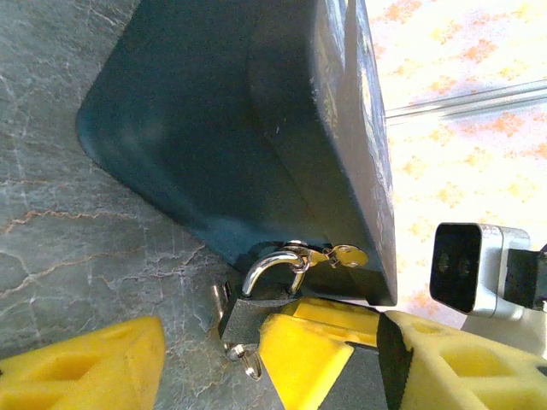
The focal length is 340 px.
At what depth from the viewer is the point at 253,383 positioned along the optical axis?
183 mm

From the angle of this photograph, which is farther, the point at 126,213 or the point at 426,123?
the point at 426,123

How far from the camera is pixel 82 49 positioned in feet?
0.339

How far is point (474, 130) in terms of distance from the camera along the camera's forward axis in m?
0.720

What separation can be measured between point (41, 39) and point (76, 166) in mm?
35

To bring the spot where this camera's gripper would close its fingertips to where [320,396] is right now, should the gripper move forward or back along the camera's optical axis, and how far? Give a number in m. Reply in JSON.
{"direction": "forward", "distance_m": 0.020}

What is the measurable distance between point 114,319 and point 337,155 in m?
0.085

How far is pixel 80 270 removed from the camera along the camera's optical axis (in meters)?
0.097

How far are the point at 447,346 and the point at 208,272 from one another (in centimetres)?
10.6

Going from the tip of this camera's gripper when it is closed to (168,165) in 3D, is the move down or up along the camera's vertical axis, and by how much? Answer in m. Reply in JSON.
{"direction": "up", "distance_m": 0.046}

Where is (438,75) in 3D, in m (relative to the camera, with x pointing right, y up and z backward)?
(0.343, 0.263, -0.673)

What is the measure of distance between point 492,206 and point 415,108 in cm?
26.9

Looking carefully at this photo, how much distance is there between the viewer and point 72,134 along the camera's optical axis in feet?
0.321

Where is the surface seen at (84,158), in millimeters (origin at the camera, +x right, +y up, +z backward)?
(-56, 14, -101)

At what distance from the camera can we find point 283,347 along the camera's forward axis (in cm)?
12.8

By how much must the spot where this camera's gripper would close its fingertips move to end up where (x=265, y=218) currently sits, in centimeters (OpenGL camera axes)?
(-0.3, 3.1, -2.0)

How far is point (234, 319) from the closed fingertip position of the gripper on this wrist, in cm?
5.1

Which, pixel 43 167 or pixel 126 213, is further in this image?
pixel 126 213

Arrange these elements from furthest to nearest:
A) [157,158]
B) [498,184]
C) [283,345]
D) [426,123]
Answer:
[426,123] > [498,184] > [283,345] > [157,158]

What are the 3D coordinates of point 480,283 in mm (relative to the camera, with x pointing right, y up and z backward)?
(92, -34, -145)

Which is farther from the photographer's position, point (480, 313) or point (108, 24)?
point (480, 313)

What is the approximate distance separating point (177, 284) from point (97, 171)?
0.177ft

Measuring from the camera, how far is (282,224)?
11.5 centimetres

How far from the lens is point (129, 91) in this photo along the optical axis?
90 mm

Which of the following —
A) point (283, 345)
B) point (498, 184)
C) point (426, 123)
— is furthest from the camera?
point (426, 123)

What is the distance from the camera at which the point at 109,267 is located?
106 mm

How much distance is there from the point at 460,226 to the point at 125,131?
156mm
